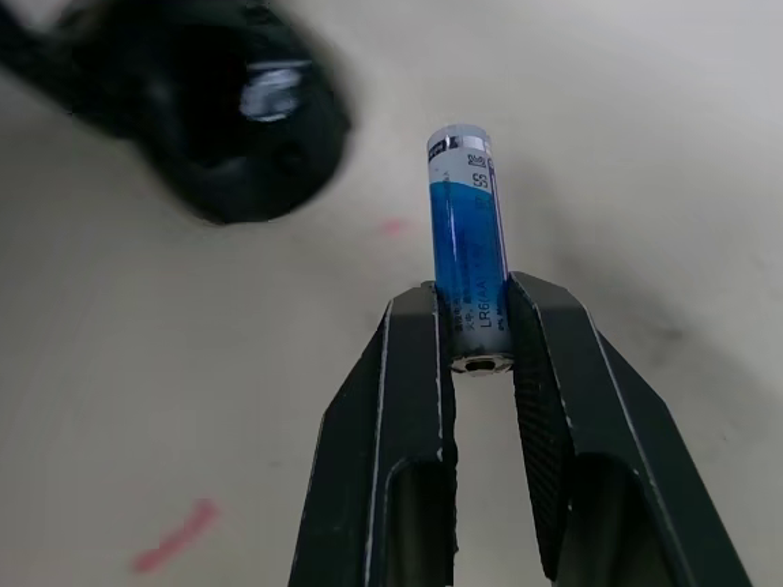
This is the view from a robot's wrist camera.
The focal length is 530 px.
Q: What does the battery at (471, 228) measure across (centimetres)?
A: 1.3 centimetres
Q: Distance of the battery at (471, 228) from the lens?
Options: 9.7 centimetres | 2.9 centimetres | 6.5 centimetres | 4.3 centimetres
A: 9.7 centimetres
